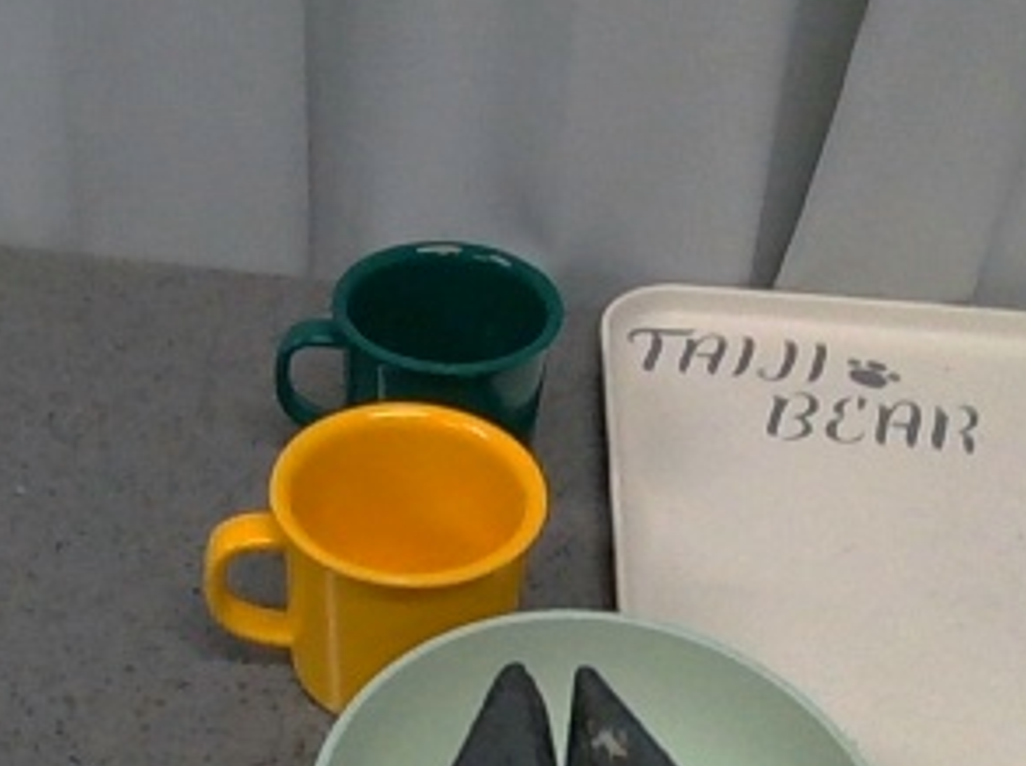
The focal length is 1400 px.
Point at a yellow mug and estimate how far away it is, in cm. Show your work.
Pixel: (407, 512)
Edge pixels: (291, 653), (491, 423)
Size in the image = sqrt((491 - 291)^2 + (653 - 423)^2) = 305 px
True size: about 8.7 cm
Distance from the camera = focal length * true size / size in the image = 1400 * 8.7 / 305 = 39.9 cm
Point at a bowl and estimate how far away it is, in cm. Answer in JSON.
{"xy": [747, 739], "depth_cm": 35.0}
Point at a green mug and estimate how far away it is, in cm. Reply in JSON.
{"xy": [439, 320], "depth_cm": 48.9}
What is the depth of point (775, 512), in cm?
49.1
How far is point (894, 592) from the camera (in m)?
0.463
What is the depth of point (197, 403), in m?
0.530
